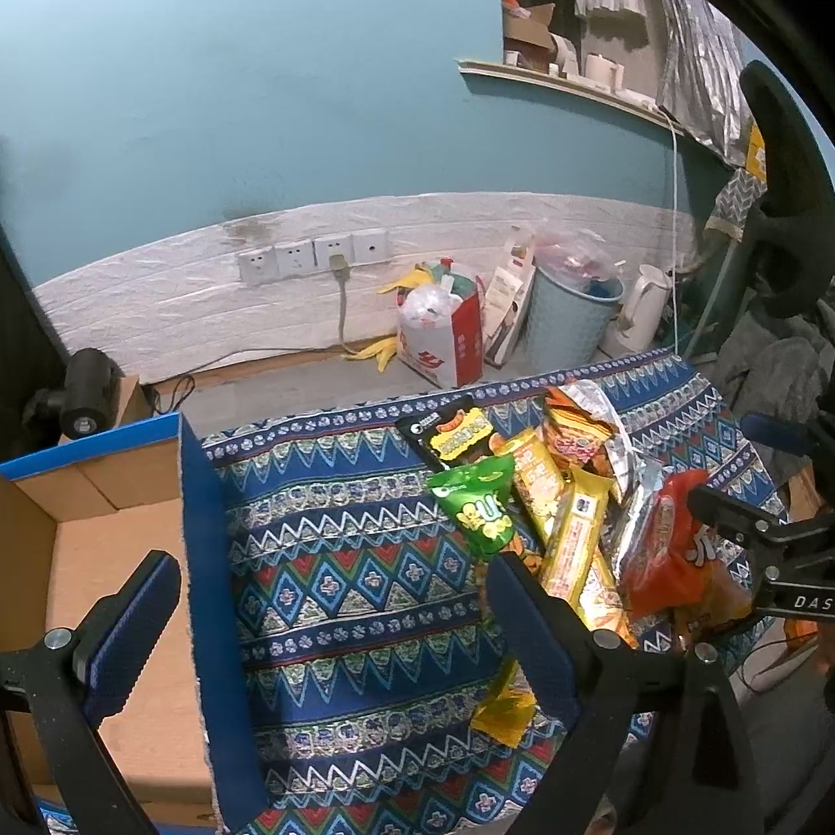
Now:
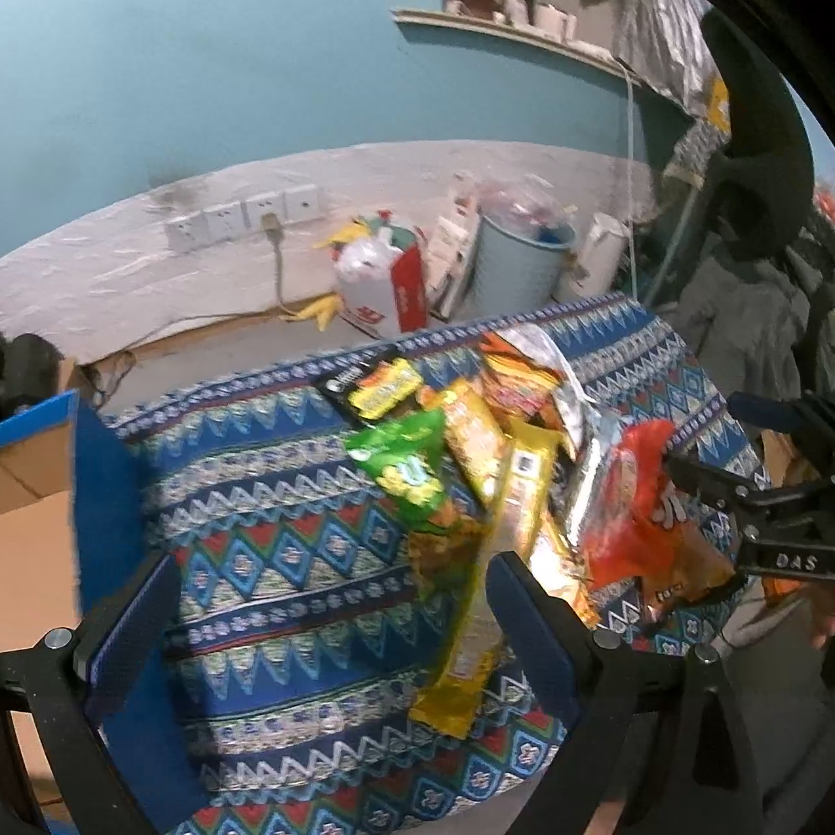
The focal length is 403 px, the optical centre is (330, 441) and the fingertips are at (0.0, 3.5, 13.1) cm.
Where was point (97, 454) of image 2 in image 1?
[196, 474]
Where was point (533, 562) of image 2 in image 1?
[585, 591]
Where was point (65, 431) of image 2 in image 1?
[171, 449]
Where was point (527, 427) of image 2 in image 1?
[583, 473]
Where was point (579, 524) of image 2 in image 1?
[623, 560]
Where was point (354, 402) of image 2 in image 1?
[435, 445]
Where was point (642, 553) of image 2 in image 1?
[676, 588]
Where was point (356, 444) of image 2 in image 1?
[438, 482]
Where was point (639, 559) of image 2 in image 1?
[673, 593]
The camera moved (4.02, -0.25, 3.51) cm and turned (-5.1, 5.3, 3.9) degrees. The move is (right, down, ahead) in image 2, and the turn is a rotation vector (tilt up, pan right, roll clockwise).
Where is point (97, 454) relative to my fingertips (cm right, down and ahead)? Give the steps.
In image 1: (196, 474)
Lens distortion: too large to triangulate
Depth by eye ~ 26.3 cm
Right of the camera ~ -17.2 cm
Down from the camera ~ 1.0 cm
From the fingertips = (right, down, depth) - fingertips = (-17.2, 1.0, 26.3) - (0.0, 3.5, 13.1) = (-17.2, -2.5, 13.2) cm
If I closed now, would that point be between the fingertips? no
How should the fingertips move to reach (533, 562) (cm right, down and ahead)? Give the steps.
In image 1: (585, 591)
Lens distortion: too large to triangulate
Depth by eye ~ 24.8 cm
Right of the camera ~ 14.3 cm
Down from the camera ~ 8.5 cm
From the fingertips = (right, down, depth) - fingertips = (14.3, 8.5, 24.8) - (0.0, 3.5, 13.1) = (14.3, 5.0, 11.7) cm
If I closed now, would that point be between the fingertips? no
